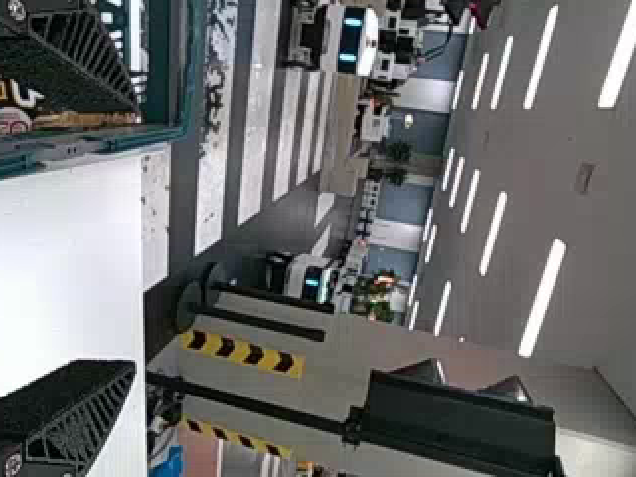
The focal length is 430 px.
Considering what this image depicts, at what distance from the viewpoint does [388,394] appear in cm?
176.6

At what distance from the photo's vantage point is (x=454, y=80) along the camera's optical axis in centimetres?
1429.8

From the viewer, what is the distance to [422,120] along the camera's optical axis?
14.741 metres

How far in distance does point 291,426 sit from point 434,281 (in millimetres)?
8734

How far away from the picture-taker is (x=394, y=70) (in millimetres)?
9169

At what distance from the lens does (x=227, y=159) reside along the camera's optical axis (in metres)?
2.899

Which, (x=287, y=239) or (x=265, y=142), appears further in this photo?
(x=287, y=239)

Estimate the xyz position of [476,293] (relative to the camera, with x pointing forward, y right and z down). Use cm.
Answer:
(671.2, 241.1, 83.9)

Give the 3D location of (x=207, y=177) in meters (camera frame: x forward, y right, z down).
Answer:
(2.646, -0.686, -0.377)

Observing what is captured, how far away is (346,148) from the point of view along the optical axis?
24.546 ft

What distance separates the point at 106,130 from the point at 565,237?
430.4cm

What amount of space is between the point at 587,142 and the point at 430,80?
457.41 inches

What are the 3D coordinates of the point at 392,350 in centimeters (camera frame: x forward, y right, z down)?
(288.8, 49.1, 74.6)

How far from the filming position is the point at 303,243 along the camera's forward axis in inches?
253.43

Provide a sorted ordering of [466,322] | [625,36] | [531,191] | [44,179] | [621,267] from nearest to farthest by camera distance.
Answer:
1. [44,179]
2. [621,267]
3. [625,36]
4. [531,191]
5. [466,322]

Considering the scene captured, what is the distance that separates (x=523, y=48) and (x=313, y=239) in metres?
4.355

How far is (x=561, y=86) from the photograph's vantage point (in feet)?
15.571

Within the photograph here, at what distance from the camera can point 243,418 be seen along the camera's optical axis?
2.744 meters

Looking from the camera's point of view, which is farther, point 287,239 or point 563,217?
point 287,239

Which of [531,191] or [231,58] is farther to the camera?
[531,191]

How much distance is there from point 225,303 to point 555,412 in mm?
2238

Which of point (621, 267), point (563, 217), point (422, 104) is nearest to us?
point (621, 267)

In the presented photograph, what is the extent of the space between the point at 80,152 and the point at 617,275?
3497mm
